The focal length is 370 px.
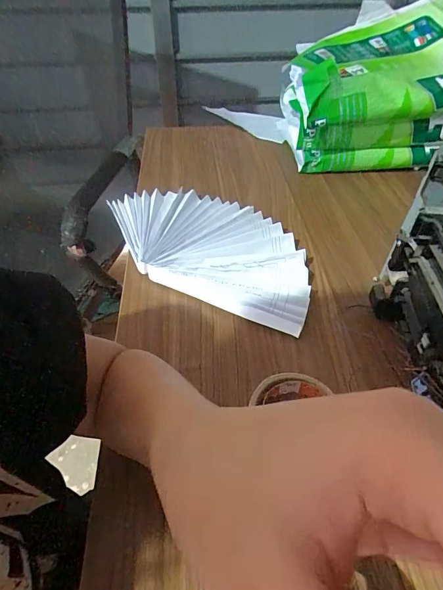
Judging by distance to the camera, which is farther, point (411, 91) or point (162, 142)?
point (162, 142)

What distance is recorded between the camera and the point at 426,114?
0.616 metres

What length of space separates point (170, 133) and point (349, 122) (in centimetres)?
39.0

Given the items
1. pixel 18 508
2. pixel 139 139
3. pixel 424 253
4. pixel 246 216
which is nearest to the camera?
pixel 18 508

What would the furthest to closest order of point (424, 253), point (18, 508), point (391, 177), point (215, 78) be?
1. point (215, 78)
2. point (391, 177)
3. point (424, 253)
4. point (18, 508)

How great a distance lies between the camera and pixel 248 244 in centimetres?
51.6

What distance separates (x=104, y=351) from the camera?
300 mm

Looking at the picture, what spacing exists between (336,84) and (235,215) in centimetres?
26.4

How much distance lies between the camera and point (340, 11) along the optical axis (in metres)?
1.428

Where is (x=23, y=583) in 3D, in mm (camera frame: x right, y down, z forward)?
(-121, 176, 225)

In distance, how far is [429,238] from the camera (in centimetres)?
34.4

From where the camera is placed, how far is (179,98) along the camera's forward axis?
132.1cm

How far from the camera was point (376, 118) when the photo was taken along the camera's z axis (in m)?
0.612

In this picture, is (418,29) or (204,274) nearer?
(204,274)

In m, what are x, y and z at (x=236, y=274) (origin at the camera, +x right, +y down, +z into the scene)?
(0.019, -0.026, 0.470)

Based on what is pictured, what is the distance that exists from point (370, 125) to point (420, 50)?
18.2cm

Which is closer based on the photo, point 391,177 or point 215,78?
point 391,177

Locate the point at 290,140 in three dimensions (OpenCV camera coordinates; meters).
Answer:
(0.157, -0.349, 0.832)

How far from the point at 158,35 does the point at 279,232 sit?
97.5 centimetres

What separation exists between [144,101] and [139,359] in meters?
1.546

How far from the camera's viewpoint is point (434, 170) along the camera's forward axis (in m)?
0.352

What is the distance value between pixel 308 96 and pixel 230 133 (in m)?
0.279

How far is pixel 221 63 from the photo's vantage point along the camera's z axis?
4.259 feet
